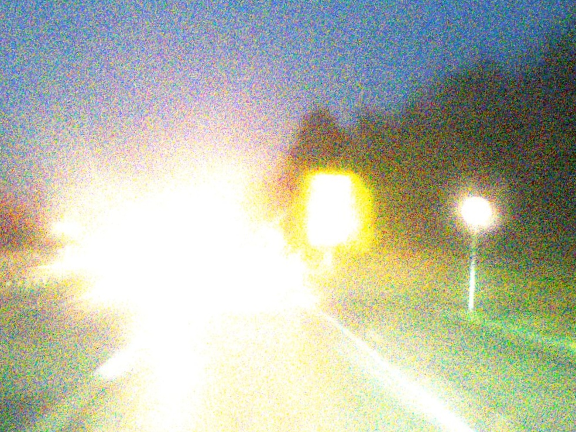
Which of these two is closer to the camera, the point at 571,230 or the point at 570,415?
the point at 570,415

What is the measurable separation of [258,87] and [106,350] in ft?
142

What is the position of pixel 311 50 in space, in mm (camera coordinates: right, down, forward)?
(1359, -9275, 55891)

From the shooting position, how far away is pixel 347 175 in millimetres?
56687

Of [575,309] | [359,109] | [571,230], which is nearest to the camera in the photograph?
[575,309]

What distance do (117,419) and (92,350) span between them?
546 centimetres

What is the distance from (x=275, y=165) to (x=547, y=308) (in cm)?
3571

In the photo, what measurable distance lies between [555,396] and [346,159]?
157 ft

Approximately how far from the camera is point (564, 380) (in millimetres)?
10183

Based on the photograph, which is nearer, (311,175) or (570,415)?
(570,415)

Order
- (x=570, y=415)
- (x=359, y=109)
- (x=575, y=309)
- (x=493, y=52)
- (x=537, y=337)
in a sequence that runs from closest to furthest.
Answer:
(x=570, y=415), (x=537, y=337), (x=575, y=309), (x=493, y=52), (x=359, y=109)

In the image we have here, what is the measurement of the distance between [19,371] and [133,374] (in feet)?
4.80

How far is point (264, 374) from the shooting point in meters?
11.3

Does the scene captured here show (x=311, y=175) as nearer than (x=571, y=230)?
No

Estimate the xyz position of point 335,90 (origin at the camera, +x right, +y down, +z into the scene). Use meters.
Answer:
(2.80, -7.06, 56.20)

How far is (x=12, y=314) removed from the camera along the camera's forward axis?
20579 mm

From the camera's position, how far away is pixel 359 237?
56.6m

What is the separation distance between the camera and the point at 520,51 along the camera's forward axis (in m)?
22.2

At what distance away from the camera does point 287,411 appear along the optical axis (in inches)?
341

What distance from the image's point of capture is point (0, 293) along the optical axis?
78.4 feet

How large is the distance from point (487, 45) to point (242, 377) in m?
13.7

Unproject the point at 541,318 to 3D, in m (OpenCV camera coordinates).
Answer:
(5.23, 2.03, 19.56)

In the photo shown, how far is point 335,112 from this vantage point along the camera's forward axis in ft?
185
